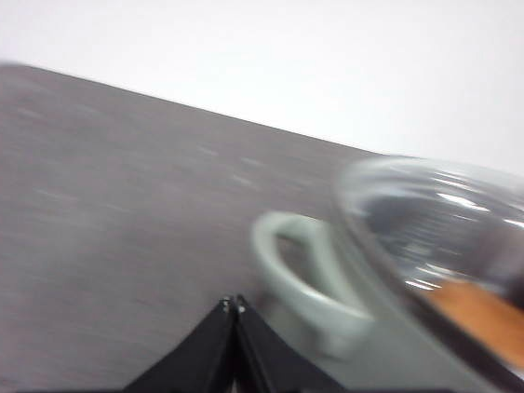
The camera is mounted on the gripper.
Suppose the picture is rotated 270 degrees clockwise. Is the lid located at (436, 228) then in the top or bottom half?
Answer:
top
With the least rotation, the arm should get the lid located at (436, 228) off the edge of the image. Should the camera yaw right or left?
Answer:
left
